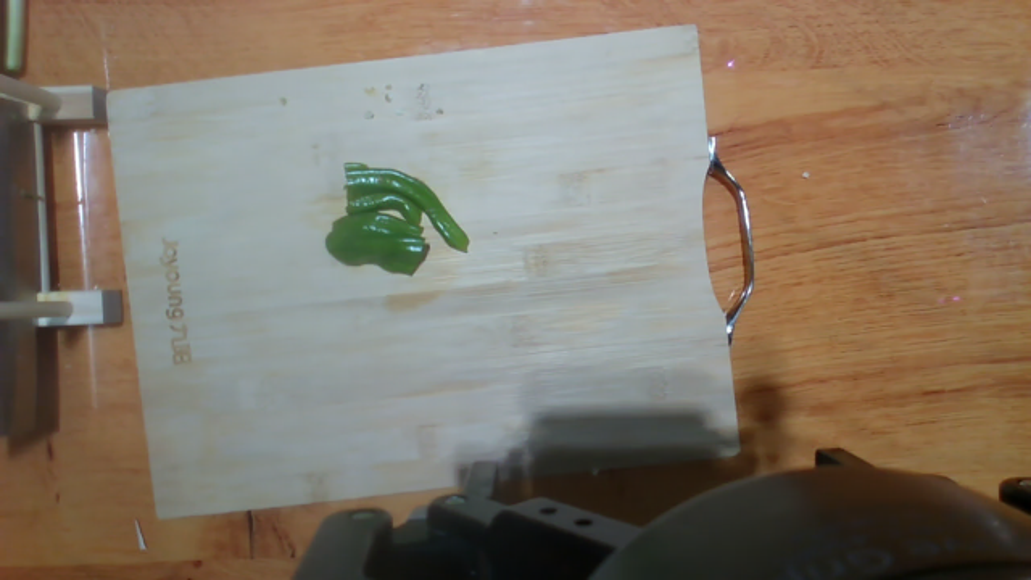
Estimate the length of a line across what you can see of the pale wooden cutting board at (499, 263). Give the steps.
Physical span ≈ 32.3 cm
Endpoints: (132, 305), (703, 240)
Span in the image = √((703 - 132)² + (305 - 240)²) = 575 px
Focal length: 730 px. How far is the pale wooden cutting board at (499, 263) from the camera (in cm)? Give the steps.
Distance = focal length · physical span / span in the image = 730 · 32.3 / 575 = 41.0 cm
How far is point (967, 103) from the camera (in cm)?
42.3
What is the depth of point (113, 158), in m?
0.41
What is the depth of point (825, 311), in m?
0.43
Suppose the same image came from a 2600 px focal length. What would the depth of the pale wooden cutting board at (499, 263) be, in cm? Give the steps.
Distance = focal length · physical span / span in the image = 2600 · 32.3 / 575 = 146.1 cm
